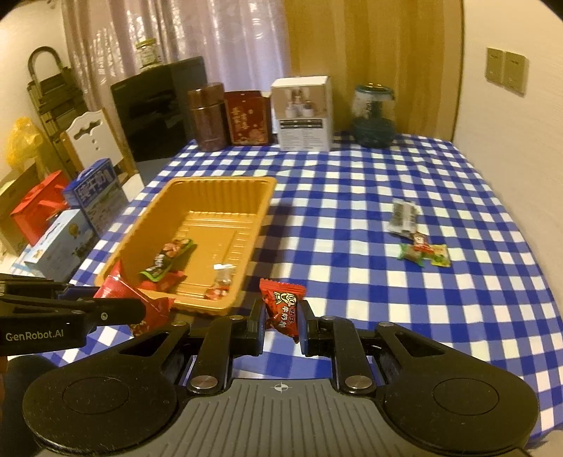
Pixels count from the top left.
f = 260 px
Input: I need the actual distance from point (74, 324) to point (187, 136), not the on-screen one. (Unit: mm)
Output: Straight line: 951 millimeters.
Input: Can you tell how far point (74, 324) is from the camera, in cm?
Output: About 10.1 centimeters.
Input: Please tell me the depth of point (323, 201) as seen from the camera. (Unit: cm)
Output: Roughly 48.5 centimeters.
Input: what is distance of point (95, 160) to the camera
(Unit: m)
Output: Close to 1.169 meters.
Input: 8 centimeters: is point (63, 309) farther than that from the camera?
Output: yes
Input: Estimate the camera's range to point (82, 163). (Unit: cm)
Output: Close to 107.6 centimeters.
